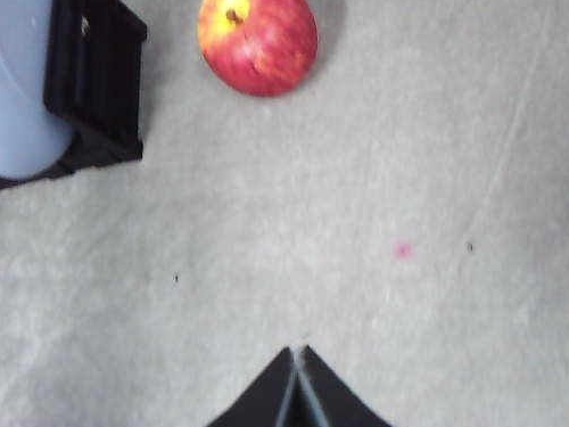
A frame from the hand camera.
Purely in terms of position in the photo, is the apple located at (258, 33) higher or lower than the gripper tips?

higher

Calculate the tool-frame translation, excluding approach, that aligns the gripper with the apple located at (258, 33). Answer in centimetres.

2.3 left and 8.7 up

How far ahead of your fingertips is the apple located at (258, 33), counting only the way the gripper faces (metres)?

0.214

